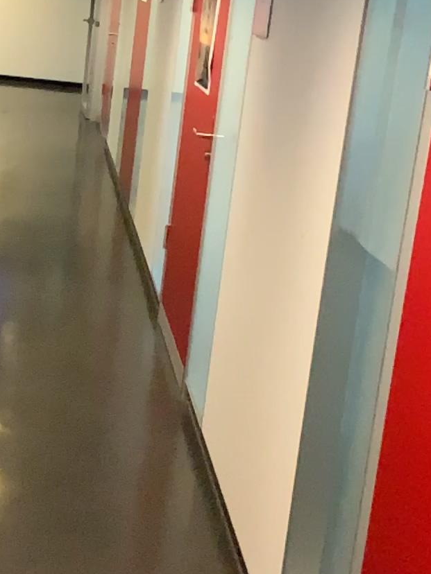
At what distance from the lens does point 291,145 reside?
3204 mm

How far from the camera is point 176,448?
13.1 ft

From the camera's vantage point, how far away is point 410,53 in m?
2.40

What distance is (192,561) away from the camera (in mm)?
3243

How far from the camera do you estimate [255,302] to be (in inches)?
131

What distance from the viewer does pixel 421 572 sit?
1897 mm

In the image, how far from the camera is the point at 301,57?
121 inches

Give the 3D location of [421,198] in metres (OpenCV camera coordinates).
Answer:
(0.36, -0.16, 1.98)

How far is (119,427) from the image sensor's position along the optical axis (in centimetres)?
408

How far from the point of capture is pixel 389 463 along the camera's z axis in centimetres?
209
